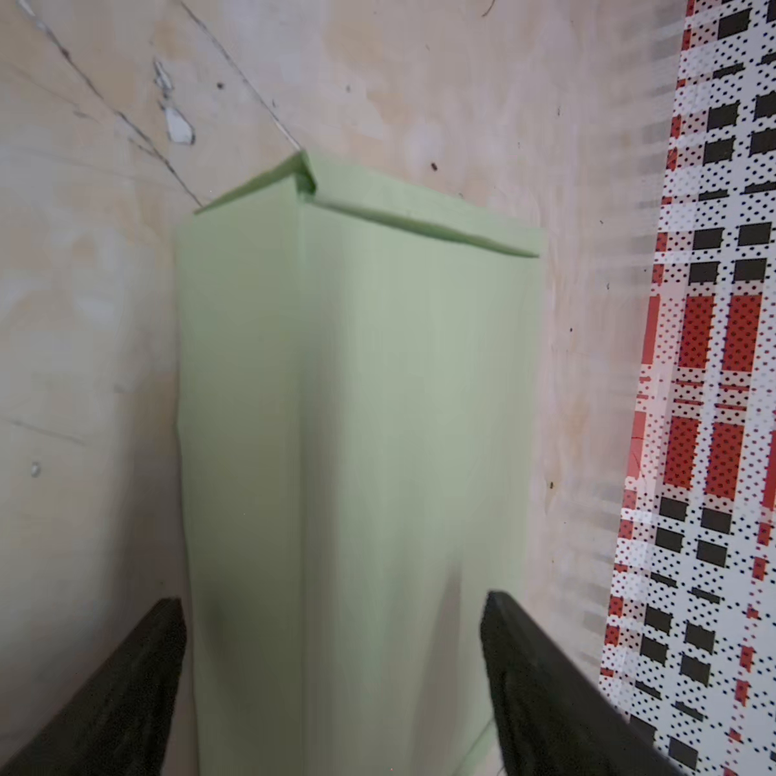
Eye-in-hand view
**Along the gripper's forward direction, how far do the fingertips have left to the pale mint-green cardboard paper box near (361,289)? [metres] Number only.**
0.016

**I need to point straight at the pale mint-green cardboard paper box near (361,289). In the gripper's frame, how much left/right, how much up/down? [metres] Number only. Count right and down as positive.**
(0.007, -0.065)

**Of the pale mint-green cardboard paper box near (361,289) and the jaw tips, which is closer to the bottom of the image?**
the jaw tips

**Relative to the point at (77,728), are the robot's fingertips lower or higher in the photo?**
higher

